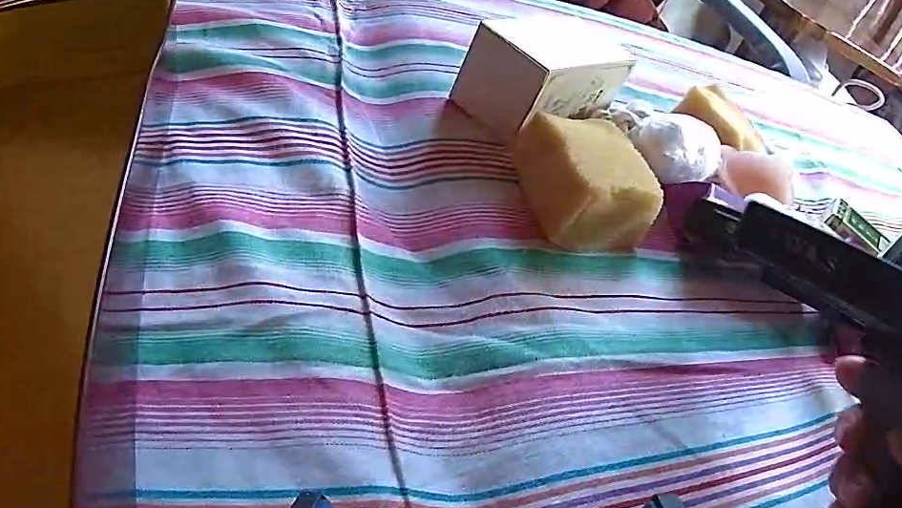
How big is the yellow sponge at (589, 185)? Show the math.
True size ≈ 6.8 cm
Edges: (556, 117), (620, 247)
Size in pixels = √((620 - 556)² + (247 - 117)²) = 145 px
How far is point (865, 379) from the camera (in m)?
0.171
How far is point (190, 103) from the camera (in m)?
0.247
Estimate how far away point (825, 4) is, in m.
1.208
